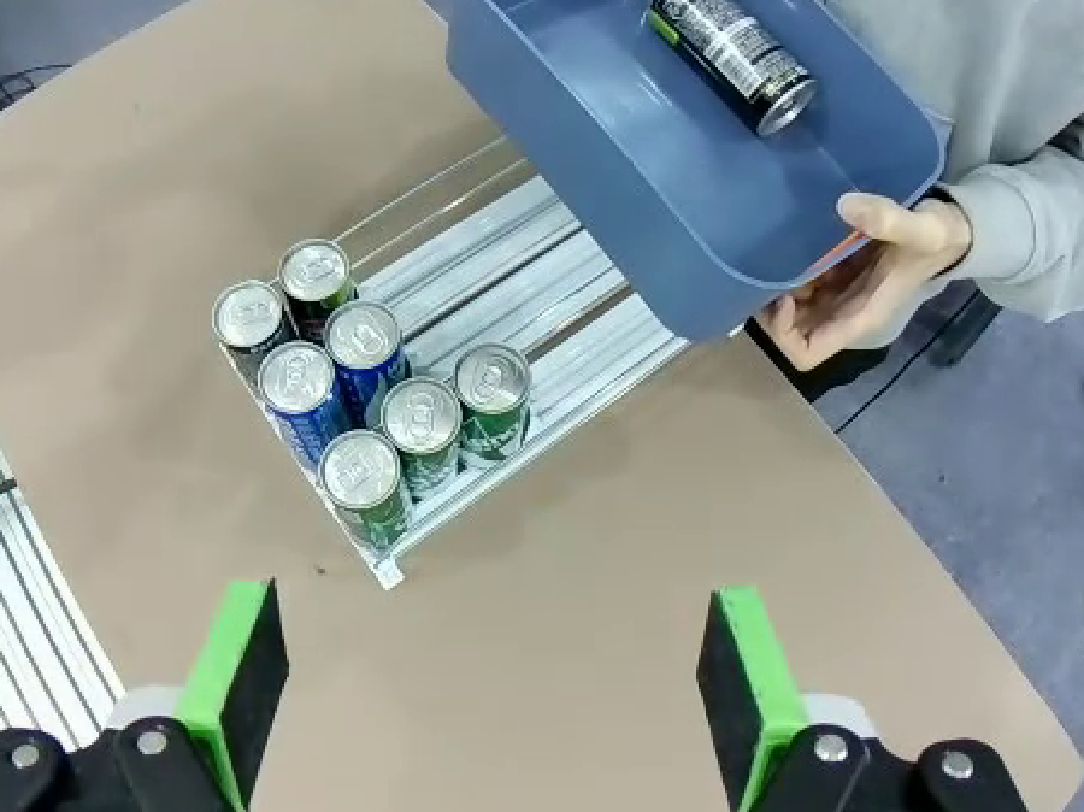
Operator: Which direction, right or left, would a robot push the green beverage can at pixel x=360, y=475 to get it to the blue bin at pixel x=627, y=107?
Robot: right
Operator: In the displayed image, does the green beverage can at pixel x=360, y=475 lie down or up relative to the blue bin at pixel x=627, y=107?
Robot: down
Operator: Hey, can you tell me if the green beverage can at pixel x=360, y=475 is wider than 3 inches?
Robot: no
